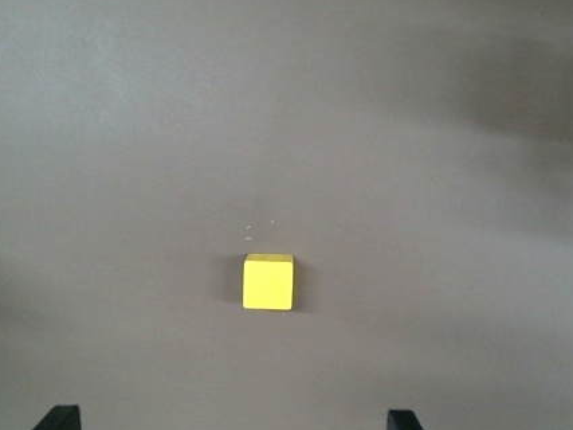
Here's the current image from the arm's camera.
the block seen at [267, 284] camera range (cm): 52.6
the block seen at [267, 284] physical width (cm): 5.3
